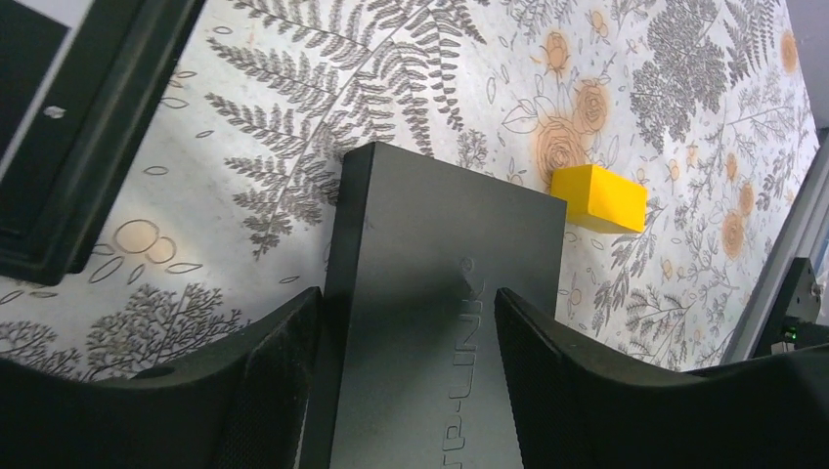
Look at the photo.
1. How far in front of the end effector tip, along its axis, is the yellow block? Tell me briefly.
Still 66 millimetres.
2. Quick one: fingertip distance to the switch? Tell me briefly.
17 millimetres from the fingertips.
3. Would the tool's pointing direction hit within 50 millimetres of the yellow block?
nope
